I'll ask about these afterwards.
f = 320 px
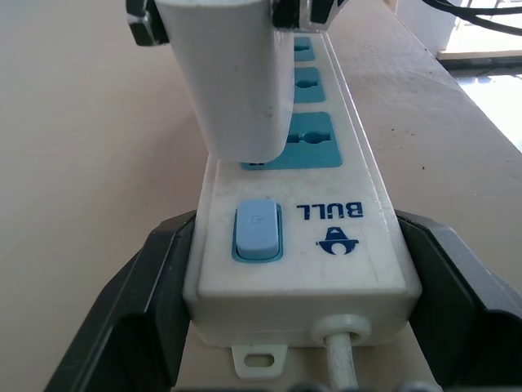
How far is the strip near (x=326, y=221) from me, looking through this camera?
The distance from the camera to the strip near (x=326, y=221) is 0.088 m.
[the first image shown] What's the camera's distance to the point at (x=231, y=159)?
From where the picture was taken, the point at (x=231, y=159) is about 0.097 m away.
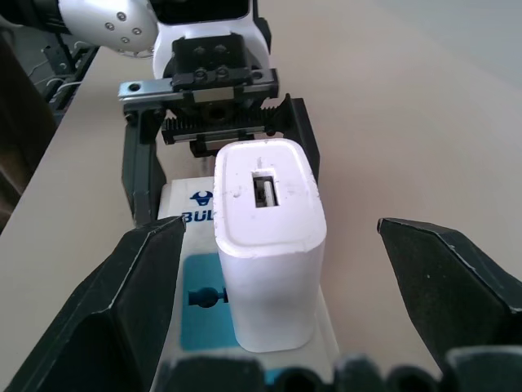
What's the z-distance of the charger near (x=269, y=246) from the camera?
In camera coordinates, the charger near (x=269, y=246) has a depth of 0.074 m.
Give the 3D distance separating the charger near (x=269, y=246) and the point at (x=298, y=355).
Measured in 3D, the distance from the charger near (x=269, y=246) to the point at (x=298, y=355) is 0.038 m.
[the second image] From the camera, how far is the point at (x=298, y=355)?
The point at (x=298, y=355) is at a depth of 0.090 m.
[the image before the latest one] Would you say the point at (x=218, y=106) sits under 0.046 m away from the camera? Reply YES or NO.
NO
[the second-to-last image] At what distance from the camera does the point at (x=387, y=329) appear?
Seen from the camera, the point at (x=387, y=329) lies at a depth of 0.084 m.
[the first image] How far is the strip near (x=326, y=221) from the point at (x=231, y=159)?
distance from the strip near (x=326, y=221) to the point at (x=231, y=159) is roughly 0.034 m
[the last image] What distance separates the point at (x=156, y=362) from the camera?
The camera sees the point at (x=156, y=362) at a depth of 0.071 m.
